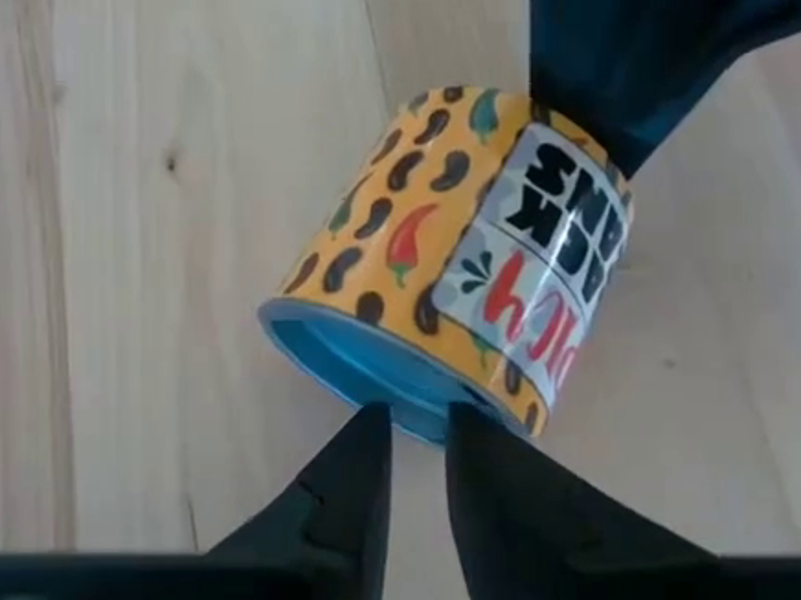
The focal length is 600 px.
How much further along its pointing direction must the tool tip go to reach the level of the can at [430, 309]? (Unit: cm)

0.7 cm from the fingertips.

